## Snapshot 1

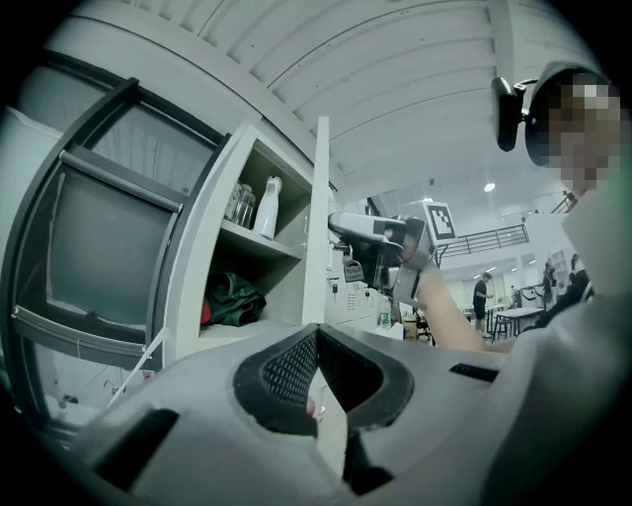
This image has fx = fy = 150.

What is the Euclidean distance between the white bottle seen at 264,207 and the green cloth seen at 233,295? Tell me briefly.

Around 9.3 inches.

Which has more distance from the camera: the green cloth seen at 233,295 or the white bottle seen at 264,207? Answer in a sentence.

My answer is the white bottle.

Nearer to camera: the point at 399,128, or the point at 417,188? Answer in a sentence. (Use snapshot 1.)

The point at 399,128 is closest.

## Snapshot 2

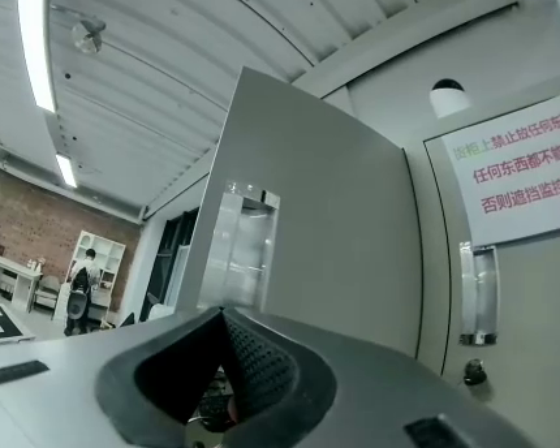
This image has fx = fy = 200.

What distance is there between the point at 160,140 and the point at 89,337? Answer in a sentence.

The distance is about 88.9 inches.

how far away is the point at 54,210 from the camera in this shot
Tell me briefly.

Around 92.6 inches.

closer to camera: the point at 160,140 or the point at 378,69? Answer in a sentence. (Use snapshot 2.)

It looks like the point at 378,69 is nearer.

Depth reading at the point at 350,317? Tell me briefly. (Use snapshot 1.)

About 20.9 inches from the camera.

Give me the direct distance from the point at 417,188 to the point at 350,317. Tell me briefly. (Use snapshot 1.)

Looks like 201.7 inches.

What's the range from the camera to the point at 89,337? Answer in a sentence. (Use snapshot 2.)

I'd say 1.9 inches.

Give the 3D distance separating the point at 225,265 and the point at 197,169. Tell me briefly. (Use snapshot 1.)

Looks like 35.2 inches.

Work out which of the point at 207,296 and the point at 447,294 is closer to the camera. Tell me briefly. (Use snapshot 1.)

The point at 447,294, I think.

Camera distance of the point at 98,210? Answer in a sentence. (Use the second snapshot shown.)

The point at 98,210 sits about 121.2 inches away.

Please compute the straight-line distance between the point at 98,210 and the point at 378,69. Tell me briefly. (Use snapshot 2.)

Approximately 195.9 inches.

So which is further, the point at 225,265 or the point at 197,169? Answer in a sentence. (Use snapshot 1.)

The point at 197,169 is further away.

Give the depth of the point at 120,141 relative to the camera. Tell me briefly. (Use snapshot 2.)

About 66.4 inches.

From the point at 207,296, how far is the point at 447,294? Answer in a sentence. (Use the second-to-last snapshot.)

They're about 19.4 inches apart.

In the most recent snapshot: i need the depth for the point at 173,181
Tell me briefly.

102.3 inches.

